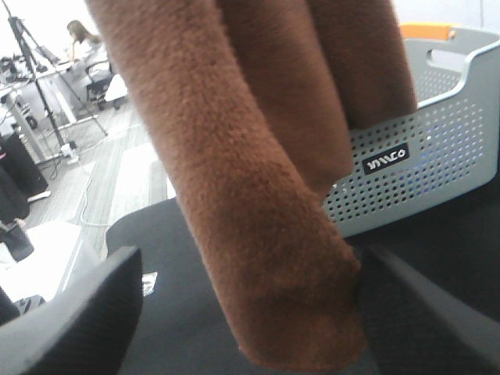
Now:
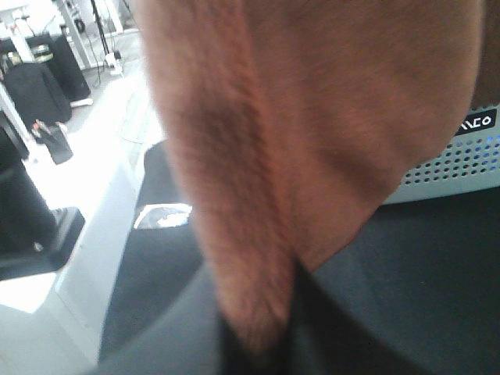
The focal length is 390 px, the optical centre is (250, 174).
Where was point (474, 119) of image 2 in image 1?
[391, 153]
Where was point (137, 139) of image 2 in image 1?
[100, 223]
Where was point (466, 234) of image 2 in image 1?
[407, 255]
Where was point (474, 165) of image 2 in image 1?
[402, 192]
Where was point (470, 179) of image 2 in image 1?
[402, 206]
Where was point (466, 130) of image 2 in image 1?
[386, 163]
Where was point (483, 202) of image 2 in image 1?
[418, 224]
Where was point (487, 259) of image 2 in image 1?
[429, 274]
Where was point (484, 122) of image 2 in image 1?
[400, 154]
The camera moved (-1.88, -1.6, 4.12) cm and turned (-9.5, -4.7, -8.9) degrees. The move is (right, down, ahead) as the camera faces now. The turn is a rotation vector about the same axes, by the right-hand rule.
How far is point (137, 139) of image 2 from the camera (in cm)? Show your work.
Match in image 1: (100, 223)
Lens distortion: small
Corrected for the turn = (100, 223) rotated by (9.5, 4.7, 8.9) degrees = (135, 137)
Shift in x = 135 - 137 = -2 px, too small to triangulate
Depth ~ 257.4 cm
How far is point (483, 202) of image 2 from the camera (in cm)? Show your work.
Match in image 1: (418, 224)
Lens distortion: small
Corrected for the turn = (418, 224) rotated by (9.5, 4.7, 8.9) degrees = (450, 188)
Shift in x = 450 - 483 = -33 px
Pixels from centre = 450 - 250 = 200 px
Depth = (focal length * move right - pixels from centre * move ahead) / shift = (390 * (-1.88) - 200 * 4.12) / (-33) = (-733.2 - 824) / (-33) = -1557.2 / (-33) = 47.2 cm
